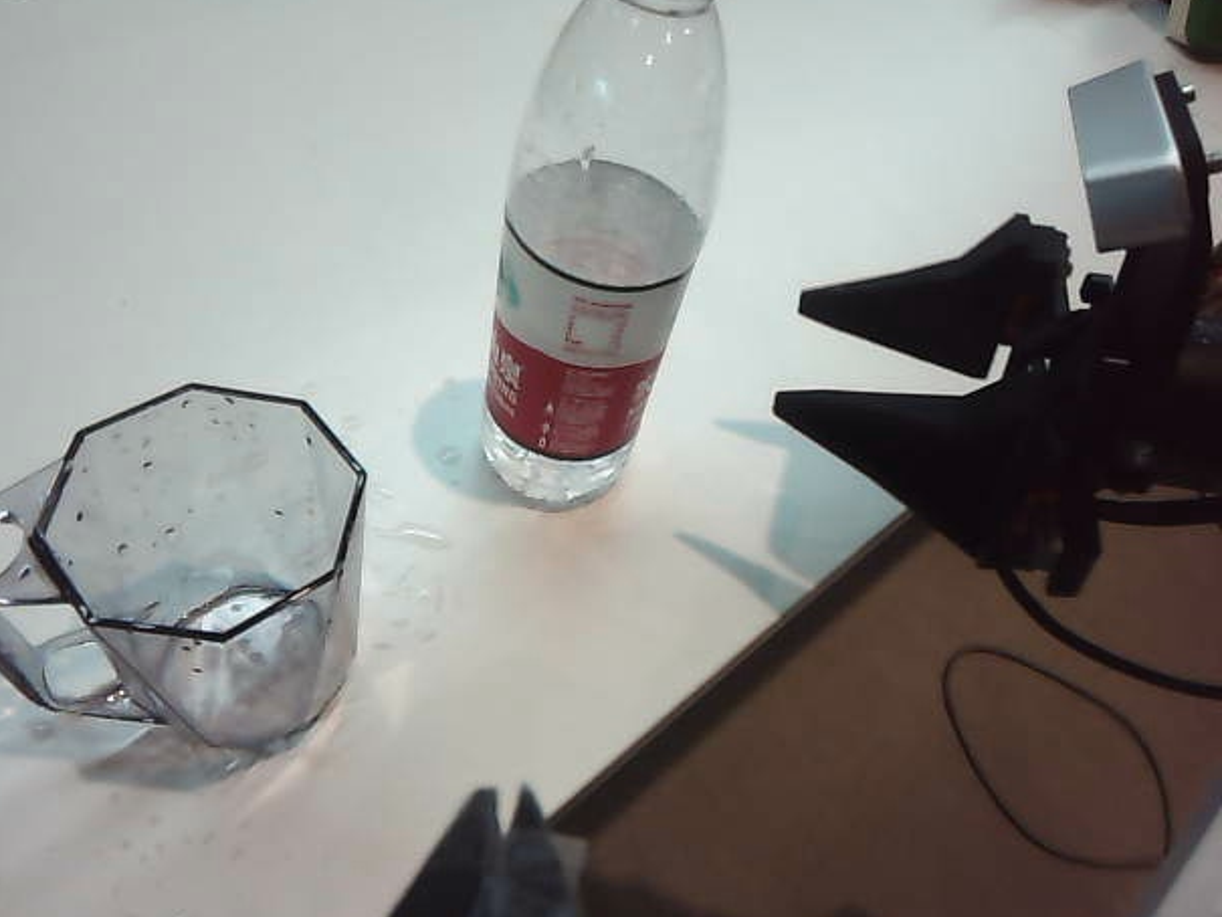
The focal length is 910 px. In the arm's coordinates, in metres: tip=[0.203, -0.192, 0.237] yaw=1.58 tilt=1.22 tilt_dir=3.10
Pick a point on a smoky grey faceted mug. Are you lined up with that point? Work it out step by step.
Smoky grey faceted mug: at (196, 526)
Going straight down, the gripper lands: below the picture
Gap right in the picture ≈ -0.099 m
Gap up in the picture ≈ 0.142 m
Picture right, in the arm's axes = (cos(yaw), sin(yaw)) = (cos(1.58), sin(1.58)) = (-0.009, 1.000)
Picture up, in the arm's axes = (-sin(yaw), cos(yaw)) = (-1.000, -0.009)
Move = gap right * picture right + gap up * picture up = -0.099 * (-0.009, 1.000) + 0.142 * (-1.000, -0.009) = (-0.141, -0.100) m
New position = tip + move = (0.203, -0.192) + (-0.141, -0.100) = (0.062, -0.292) m
Distance to move = sqrt((-0.141)^2 + (-0.100)^2) = 0.173 m
Lined up (within 0.02 m)? 0.173 >= 0.02, so no
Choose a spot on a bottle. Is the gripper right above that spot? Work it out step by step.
Bottle: at (608, 205)
Going straight down, the gripper lands: below the picture
Gap right in the picture ≈ 0.020 m
Gap up in the picture ≈ 0.201 m
Picture right, in the arm's axes = (cos(yaw), sin(yaw)) = (cos(1.58), sin(1.58)) = (-0.009, 1.000)
Picture up, in the arm's axes = (-sin(yaw), cos(yaw)) = (-1.000, -0.009)
Move = gap right * picture right + gap up * picture up = 0.020 * (-0.009, 1.000) + 0.201 * (-1.000, -0.009) = (-0.201, 0.018) m
New position = tip + move = (0.203, -0.192) + (-0.201, 0.018) = (0.002, -0.174) m
Distance to move = sqrt((-0.201)^2 + 0.018^2) = 0.202 m
Lined up (within 0.02 m)? 0.202 >= 0.02, so no
